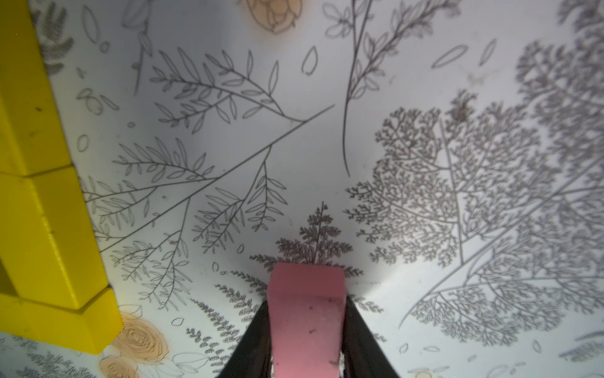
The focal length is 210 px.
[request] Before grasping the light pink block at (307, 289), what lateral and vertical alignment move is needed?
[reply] 0 mm right and 22 mm up
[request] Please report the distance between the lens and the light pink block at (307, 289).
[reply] 79 mm
